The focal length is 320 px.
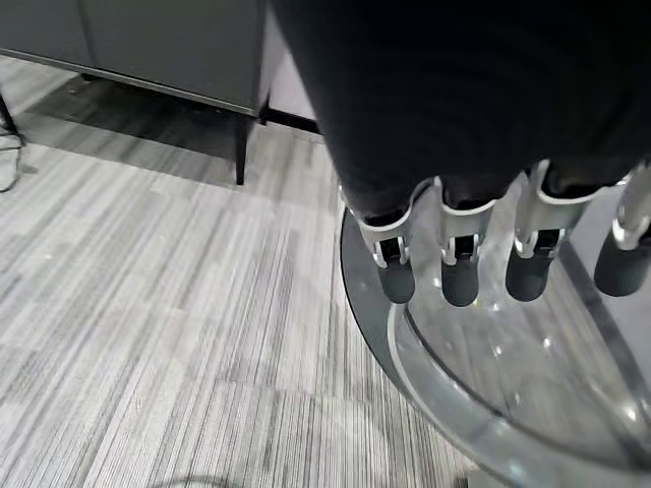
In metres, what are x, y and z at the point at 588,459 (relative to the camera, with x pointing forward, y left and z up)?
(0.144, -0.115, -0.089)

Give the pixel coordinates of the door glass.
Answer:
[529,376]

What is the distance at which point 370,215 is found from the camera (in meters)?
0.090

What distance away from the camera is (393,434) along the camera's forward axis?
21.44 inches

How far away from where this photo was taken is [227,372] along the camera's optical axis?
56.7 centimetres

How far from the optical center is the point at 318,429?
1.947ft

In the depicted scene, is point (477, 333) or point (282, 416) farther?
point (282, 416)

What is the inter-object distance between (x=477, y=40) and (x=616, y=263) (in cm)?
10.0

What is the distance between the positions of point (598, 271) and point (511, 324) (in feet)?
0.256

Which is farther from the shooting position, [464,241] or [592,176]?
[464,241]

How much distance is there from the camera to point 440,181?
0.084 metres

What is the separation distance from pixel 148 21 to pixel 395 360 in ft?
2.988

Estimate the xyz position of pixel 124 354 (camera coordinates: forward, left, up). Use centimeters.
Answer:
(51.5, 33.7, -14.7)

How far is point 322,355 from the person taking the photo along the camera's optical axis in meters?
0.669

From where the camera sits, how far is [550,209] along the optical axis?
0.295 feet

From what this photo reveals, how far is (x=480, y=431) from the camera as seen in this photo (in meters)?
0.145

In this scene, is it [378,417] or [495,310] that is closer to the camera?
[495,310]

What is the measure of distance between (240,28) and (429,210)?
0.740m
